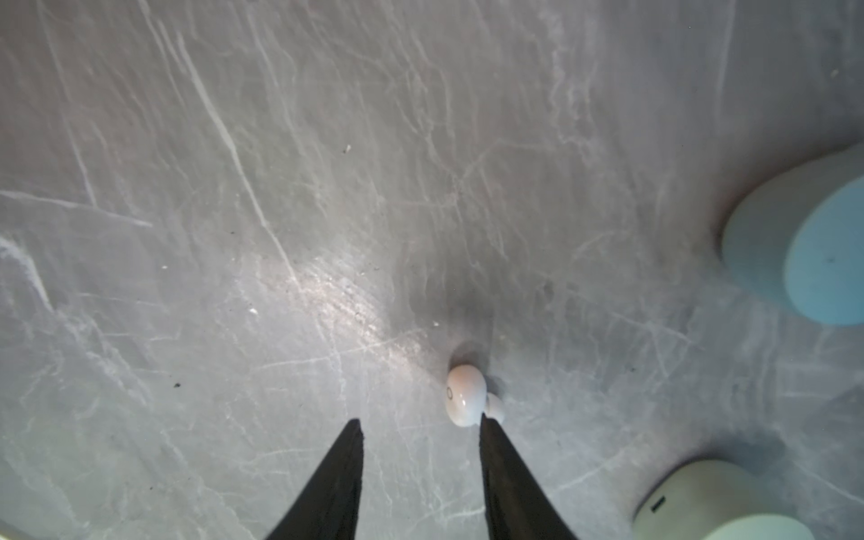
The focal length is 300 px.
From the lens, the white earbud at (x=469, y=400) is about eleven centimetres away.
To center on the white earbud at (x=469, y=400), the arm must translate right.
